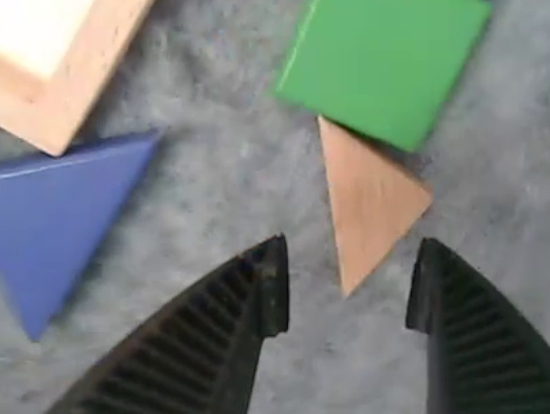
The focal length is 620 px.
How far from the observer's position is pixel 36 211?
0.483 feet

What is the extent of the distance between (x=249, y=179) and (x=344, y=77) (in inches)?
1.40

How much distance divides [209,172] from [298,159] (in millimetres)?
22

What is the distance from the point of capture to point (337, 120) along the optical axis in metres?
0.137

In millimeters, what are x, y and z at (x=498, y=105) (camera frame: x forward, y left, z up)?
(139, -52, 23)

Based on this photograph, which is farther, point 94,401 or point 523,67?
point 523,67

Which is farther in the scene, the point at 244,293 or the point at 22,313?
the point at 22,313

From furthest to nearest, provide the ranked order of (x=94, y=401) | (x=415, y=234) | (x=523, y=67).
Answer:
(x=415, y=234)
(x=523, y=67)
(x=94, y=401)

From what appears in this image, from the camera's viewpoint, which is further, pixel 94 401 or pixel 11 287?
pixel 11 287

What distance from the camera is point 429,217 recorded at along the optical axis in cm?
15.4

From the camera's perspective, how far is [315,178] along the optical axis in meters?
0.150

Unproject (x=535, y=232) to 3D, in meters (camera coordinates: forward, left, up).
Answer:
(0.155, -0.066, -0.007)

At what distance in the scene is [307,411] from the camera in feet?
0.605

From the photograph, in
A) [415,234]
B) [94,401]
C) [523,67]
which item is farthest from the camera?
[415,234]

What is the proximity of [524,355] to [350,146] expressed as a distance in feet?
0.204

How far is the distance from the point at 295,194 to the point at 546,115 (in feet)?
0.204

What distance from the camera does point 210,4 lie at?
13.1 centimetres

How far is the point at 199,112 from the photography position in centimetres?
14.3

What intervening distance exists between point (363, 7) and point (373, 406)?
0.378ft

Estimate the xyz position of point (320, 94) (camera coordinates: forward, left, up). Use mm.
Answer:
(134, -10, 24)

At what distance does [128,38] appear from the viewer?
0.423 feet

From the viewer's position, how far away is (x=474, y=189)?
0.149 m

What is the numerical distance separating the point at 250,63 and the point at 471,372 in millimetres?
80
